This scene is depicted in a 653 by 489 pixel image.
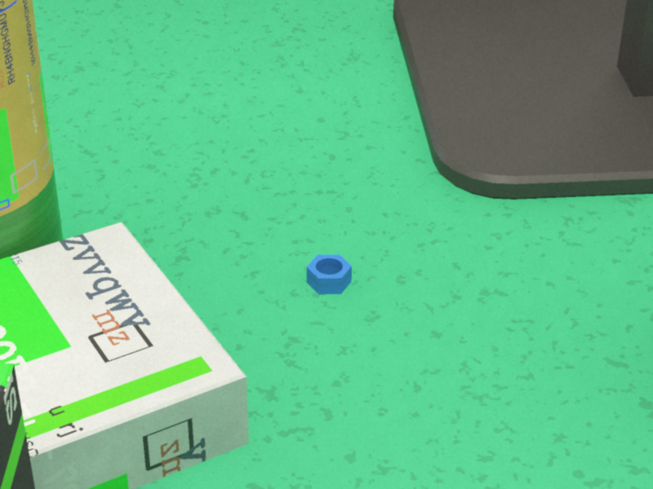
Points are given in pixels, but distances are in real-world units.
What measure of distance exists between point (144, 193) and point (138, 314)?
10.6 cm

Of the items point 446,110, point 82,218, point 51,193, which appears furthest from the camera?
point 446,110

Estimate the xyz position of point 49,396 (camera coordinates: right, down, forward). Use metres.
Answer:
(-0.074, 0.040, 0.359)

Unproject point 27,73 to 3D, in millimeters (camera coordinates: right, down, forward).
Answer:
(-87, -50, 392)

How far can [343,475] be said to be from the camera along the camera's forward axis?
1.227 ft

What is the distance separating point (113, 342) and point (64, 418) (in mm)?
32

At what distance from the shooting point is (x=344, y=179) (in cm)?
49.5

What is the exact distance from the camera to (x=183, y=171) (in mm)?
498

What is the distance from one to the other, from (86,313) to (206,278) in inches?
2.58

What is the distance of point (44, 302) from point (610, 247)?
19.3cm

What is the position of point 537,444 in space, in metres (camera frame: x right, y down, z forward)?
(0.060, 0.057, 0.384)

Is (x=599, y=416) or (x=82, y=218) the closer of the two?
(x=599, y=416)

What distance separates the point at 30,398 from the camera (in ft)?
1.18

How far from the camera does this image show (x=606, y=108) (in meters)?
0.52

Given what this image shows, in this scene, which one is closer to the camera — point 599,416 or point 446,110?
point 599,416

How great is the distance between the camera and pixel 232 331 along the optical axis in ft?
1.39

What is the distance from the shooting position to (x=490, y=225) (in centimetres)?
47.2

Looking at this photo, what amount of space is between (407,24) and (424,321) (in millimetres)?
188

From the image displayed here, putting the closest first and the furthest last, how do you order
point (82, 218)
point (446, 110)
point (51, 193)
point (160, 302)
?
point (160, 302)
point (51, 193)
point (82, 218)
point (446, 110)

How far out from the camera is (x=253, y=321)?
1.404 ft

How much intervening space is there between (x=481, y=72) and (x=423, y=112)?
0.04 metres

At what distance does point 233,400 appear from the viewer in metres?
0.37
